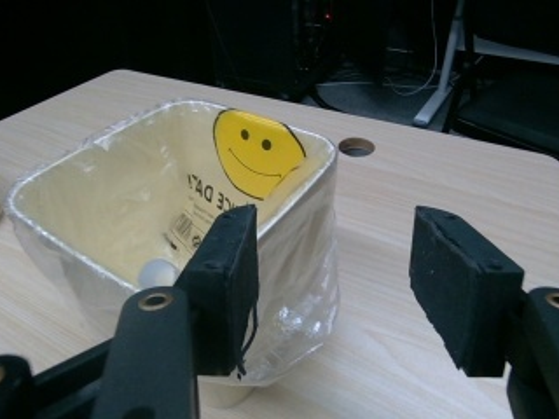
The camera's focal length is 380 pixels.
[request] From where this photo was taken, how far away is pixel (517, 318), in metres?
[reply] 0.067
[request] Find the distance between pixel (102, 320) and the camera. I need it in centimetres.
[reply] 19.8
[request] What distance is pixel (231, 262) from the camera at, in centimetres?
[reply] 7.5
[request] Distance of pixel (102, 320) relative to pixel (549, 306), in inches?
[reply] 7.7
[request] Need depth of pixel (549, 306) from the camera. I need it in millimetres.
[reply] 63
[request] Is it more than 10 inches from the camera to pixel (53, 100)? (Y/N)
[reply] Y
